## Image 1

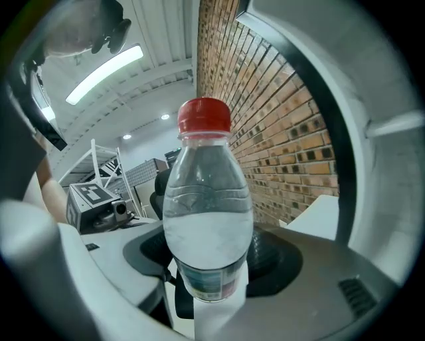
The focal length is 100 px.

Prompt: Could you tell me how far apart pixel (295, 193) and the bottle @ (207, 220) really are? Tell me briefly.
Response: Roughly 657 millimeters.

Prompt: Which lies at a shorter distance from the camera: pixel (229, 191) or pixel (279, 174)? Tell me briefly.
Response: I'd say pixel (229, 191).

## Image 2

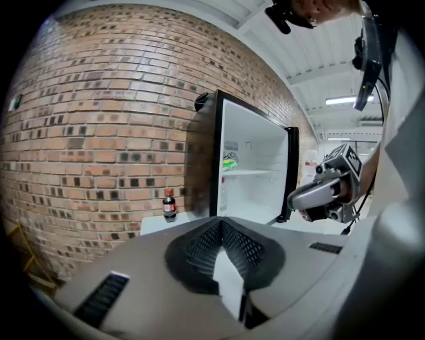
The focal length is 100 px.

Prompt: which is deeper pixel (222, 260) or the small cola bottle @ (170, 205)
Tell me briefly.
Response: The more distant is the small cola bottle @ (170, 205).

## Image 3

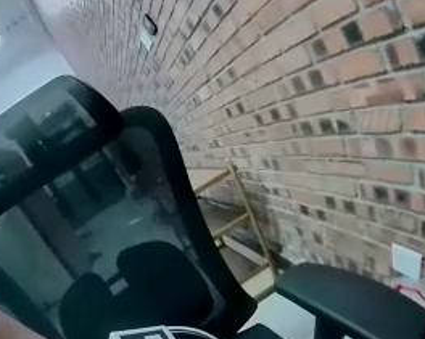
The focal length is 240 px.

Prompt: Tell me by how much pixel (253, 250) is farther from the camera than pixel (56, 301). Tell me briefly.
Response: 987 millimeters behind.

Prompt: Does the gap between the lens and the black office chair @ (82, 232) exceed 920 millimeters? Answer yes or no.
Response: No

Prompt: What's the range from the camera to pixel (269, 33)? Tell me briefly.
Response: Close to 655 millimeters.

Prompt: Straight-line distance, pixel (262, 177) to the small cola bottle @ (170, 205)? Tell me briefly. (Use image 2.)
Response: They're about 488 millimeters apart.

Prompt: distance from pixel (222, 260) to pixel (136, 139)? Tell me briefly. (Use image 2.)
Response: Around 583 millimeters.

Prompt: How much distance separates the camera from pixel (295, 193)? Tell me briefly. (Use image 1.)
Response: I'd estimate 474 millimeters.

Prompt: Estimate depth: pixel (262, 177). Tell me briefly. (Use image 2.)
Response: Its depth is about 537 millimeters.

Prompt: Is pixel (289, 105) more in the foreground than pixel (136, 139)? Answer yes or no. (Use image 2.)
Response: No

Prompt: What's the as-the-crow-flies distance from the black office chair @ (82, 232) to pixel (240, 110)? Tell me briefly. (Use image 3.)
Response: Approximately 750 millimeters.

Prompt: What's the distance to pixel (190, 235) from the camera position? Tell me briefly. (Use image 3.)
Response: I'd say 468 millimeters.

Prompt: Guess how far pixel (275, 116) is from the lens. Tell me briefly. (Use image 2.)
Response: Around 1023 millimeters.

